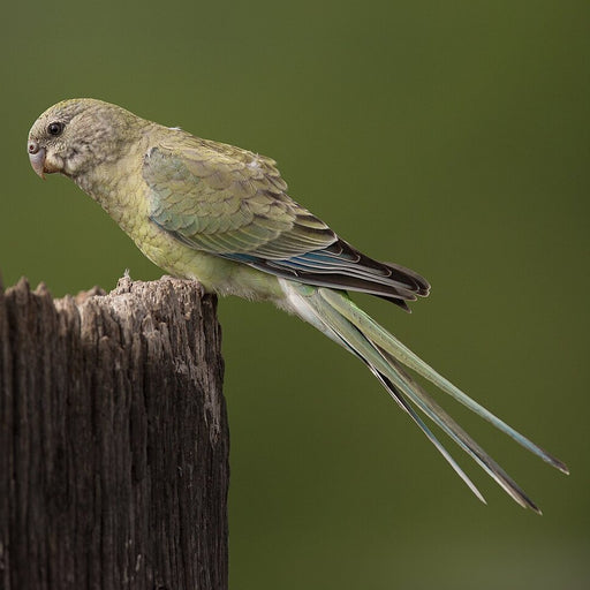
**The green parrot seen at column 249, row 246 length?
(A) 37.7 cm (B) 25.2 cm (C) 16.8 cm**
B

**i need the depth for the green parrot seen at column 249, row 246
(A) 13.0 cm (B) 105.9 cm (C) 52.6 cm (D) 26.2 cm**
C

